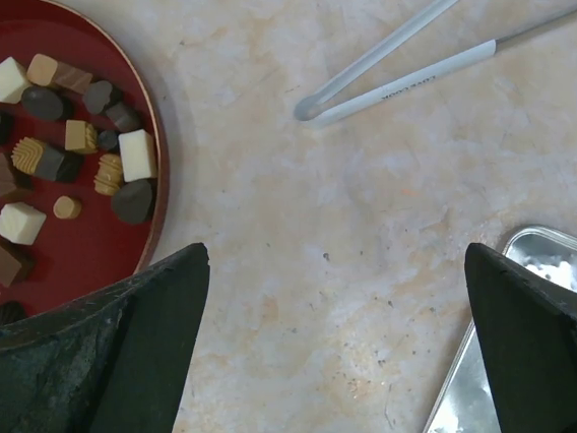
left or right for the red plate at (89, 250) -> Left, no doubt.
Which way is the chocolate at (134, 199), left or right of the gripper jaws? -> Left for the chocolate at (134, 199).
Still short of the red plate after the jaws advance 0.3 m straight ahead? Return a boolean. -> false
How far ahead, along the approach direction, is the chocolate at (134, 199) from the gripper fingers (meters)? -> Still 0.123 m.
